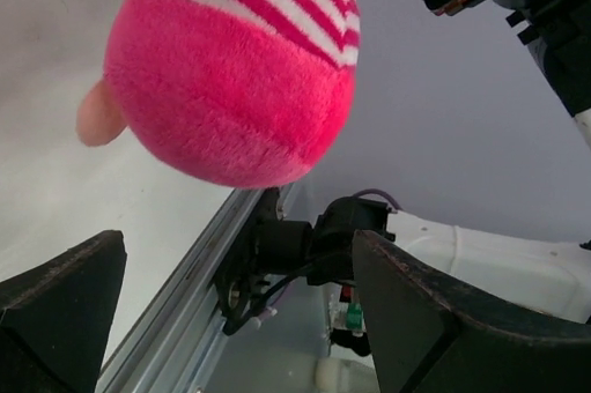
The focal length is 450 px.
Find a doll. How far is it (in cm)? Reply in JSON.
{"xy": [229, 56], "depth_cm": 12.5}
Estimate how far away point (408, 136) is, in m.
0.716
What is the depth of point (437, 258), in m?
0.428
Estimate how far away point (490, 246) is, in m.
0.426
